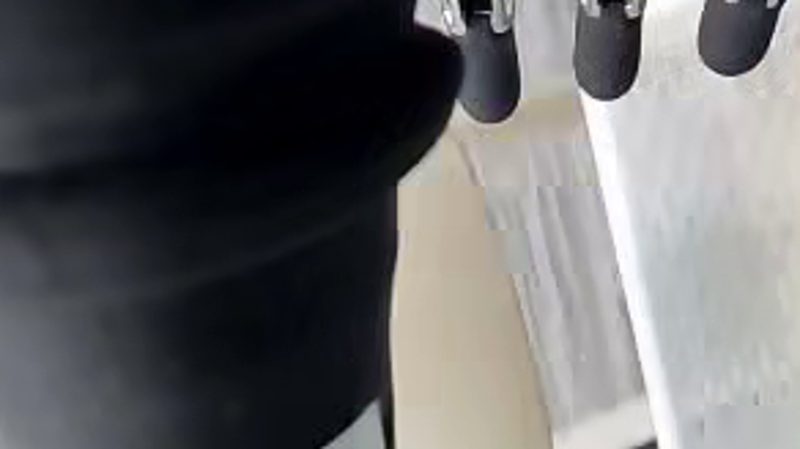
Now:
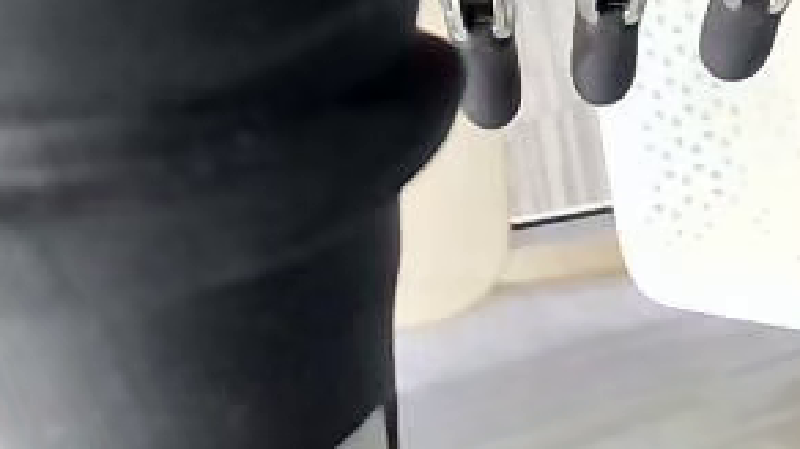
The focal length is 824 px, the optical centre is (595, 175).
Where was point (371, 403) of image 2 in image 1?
on the gripper
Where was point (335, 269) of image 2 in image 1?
on the gripper
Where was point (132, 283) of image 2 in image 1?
on the gripper
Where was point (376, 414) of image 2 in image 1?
on the gripper
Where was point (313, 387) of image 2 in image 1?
on the gripper
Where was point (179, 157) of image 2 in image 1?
on the gripper
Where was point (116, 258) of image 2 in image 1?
on the gripper
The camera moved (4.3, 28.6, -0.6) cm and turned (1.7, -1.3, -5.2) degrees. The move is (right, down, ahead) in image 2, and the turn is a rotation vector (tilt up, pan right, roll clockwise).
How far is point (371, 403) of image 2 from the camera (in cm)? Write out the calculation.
Match in image 1: it moves with the camera, so can't triangulate
Estimated depth ~ 7.0 cm
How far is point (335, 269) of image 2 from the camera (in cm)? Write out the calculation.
Match in image 1: it moves with the camera, so can't triangulate
Estimated depth ~ 6.0 cm
